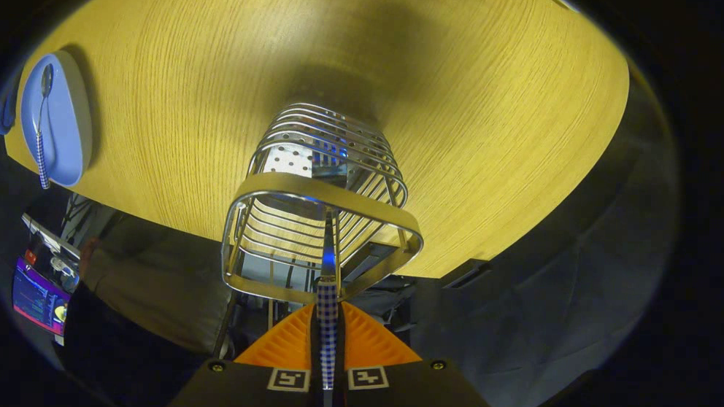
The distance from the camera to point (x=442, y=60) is 12.9 centimeters.
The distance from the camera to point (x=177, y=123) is 13.9 centimeters.
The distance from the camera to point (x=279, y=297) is 13.5 centimeters.
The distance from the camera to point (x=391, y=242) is 28.2 centimeters.
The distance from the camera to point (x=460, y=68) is 13.3 centimeters.
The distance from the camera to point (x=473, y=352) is 67.6 centimeters.
